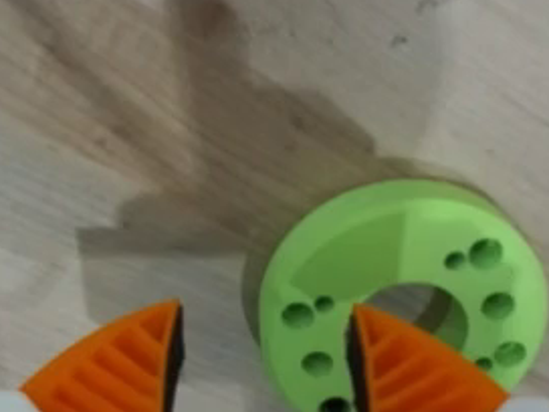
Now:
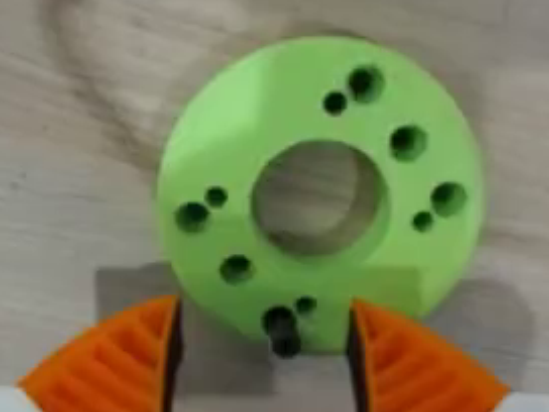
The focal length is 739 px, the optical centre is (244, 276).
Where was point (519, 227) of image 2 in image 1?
[539, 367]
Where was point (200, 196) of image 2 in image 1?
[310, 300]
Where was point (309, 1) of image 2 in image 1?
[453, 150]
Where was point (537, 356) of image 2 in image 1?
out of view
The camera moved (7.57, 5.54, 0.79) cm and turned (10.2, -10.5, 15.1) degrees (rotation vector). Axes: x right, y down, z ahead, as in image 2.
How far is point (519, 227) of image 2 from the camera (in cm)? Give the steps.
Match in image 1: (539, 367)
Lens distortion: small
With the camera's turn undone = (539, 367) rotated by (-10.2, 10.5, -15.1) degrees = (756, 408)
Shift in x = 756 - 519 = 237 px
Pixels from centre = 756 - 244 = 512 px
Depth = (focal length * move right - pixels from centre * move ahead) / shift = (739 * 7.57 - 512 * 0.79) / 237 = (5594.23 - 404.48) / 237 = 5189.75 / 237 = 21.9 cm
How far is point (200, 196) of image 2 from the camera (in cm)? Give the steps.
Match in image 1: (310, 300)
Lens distortion: small
With the camera's turn undone = (310, 300) rotated by (-10.2, 10.5, -15.1) degrees = (474, 398)
Shift in x = 474 - 200 = 274 px
Pixels from centre = 474 - 244 = 230 px
Depth = (focal length * move right - pixels from centre * move ahead) / shift = (739 * 7.57 - 230 * 0.79) / 274 = (5594.23 - 181.7) / 274 = 5412.53 / 274 = 19.8 cm
